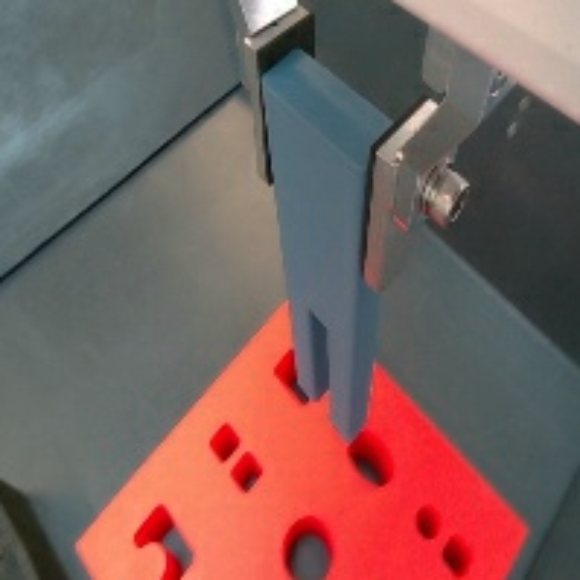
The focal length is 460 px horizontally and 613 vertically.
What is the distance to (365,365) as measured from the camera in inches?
7.73

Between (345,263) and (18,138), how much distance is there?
0.460 metres

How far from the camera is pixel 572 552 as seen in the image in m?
0.334

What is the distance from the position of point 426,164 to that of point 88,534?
0.324 meters

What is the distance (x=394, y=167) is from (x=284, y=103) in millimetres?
38

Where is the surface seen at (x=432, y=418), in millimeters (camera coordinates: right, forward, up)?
(129, 402, -87)

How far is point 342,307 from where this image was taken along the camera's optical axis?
0.165 meters

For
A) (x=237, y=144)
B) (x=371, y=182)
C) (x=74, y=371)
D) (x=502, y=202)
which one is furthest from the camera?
(x=237, y=144)

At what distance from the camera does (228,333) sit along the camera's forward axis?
1.462ft

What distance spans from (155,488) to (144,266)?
0.652ft

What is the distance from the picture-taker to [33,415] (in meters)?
0.420

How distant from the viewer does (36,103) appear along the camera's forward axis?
1.591ft

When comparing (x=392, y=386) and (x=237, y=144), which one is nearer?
(x=392, y=386)

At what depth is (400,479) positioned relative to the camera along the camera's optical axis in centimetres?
33.4

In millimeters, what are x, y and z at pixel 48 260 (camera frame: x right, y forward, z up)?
(-254, 489, 23)

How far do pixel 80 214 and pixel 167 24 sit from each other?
0.640 feet

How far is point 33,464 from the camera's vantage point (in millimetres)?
402

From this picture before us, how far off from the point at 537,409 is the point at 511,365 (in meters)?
0.037

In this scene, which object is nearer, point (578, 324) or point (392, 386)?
point (392, 386)

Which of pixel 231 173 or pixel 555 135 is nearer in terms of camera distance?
pixel 555 135

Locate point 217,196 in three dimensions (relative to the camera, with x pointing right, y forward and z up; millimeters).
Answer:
(-81, 515, 78)

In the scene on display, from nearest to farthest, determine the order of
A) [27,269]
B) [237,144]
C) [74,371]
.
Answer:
[74,371], [27,269], [237,144]

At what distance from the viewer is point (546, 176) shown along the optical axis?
1.126 feet
